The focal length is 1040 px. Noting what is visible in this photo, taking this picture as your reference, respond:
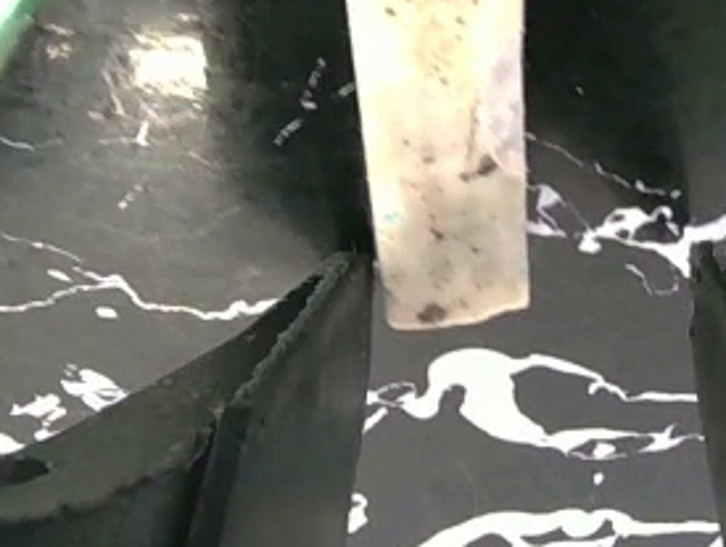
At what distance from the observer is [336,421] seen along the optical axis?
125 mm

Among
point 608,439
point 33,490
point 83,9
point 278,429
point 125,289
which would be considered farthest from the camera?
point 608,439

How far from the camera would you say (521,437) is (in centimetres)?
17.8

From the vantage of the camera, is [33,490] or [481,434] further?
[481,434]

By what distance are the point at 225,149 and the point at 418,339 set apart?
0.044 m

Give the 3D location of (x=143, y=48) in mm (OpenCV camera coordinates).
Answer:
(-27, -28, 133)

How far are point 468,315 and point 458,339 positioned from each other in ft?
0.059

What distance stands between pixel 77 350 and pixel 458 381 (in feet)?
0.189

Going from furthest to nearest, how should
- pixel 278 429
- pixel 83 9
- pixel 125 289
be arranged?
pixel 125 289, pixel 83 9, pixel 278 429

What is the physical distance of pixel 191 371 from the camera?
4.17 inches

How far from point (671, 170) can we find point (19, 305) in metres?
0.096

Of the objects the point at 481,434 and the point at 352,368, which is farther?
the point at 481,434

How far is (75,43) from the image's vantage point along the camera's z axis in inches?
5.24

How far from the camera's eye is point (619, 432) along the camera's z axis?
0.584 ft

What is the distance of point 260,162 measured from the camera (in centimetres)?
14.4

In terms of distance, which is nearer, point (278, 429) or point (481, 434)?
point (278, 429)

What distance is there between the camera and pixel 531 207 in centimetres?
14.8

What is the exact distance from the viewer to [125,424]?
0.093m

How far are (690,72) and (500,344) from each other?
54 millimetres

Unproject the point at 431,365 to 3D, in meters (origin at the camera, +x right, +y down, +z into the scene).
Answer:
(0.011, 0.014, 0.167)

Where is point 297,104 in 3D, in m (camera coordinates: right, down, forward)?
(-0.009, -0.022, 0.138)

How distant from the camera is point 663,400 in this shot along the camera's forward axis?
173mm

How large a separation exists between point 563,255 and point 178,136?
2.27 inches
